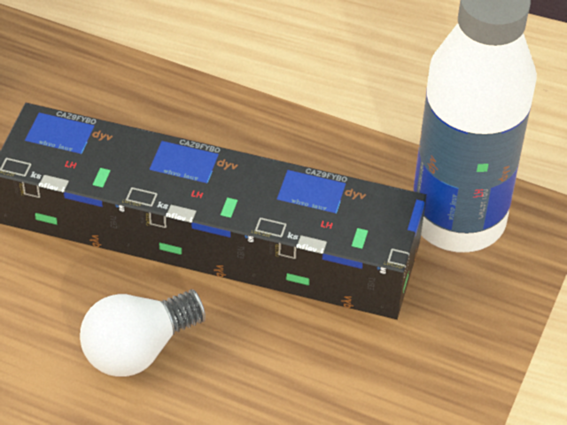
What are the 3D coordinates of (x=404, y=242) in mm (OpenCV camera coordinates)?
(56, 14, 766)

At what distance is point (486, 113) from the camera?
2.406ft

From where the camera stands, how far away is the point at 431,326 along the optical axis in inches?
30.90

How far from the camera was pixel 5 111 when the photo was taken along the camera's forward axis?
864 millimetres

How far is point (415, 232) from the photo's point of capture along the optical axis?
0.770 metres

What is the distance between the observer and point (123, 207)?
0.777 metres

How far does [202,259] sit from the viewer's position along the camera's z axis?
79.2 centimetres

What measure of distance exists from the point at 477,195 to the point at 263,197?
0.330ft

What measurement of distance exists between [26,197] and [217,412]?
0.141m

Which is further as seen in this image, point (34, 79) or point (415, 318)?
point (34, 79)

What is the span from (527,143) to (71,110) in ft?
0.784

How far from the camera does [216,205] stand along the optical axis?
0.777 meters

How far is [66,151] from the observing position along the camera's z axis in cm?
79.5

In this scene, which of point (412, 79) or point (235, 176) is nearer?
point (235, 176)

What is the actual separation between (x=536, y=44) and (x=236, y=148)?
0.592 feet

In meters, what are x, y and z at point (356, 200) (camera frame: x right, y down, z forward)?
(0.035, -0.006, 0.781)

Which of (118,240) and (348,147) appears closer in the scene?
(118,240)
